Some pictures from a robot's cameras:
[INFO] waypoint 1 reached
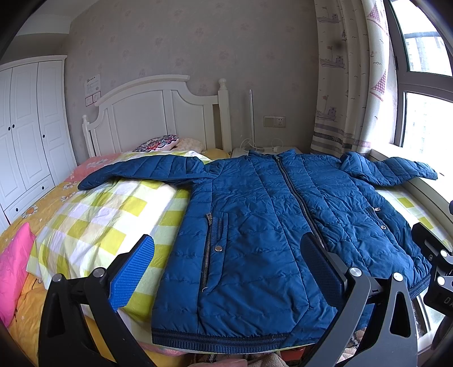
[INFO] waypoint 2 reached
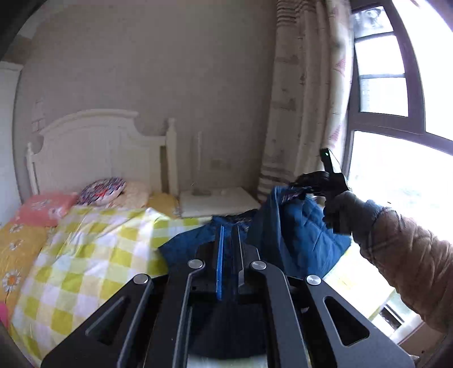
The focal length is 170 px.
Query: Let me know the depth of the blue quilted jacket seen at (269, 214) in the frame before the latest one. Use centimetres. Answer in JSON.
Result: {"estimate_cm": 34.5}
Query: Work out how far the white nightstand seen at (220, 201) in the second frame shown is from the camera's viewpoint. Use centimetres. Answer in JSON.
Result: {"estimate_cm": 119.3}
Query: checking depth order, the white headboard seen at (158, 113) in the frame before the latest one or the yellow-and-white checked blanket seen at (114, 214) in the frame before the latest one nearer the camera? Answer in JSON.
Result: {"estimate": "yellow-and-white checked blanket"}
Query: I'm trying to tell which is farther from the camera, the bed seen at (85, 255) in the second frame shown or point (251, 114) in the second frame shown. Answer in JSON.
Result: {"estimate": "point (251, 114) in the second frame shown"}
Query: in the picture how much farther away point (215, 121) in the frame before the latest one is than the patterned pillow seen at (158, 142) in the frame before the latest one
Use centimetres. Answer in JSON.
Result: {"estimate_cm": 21.3}
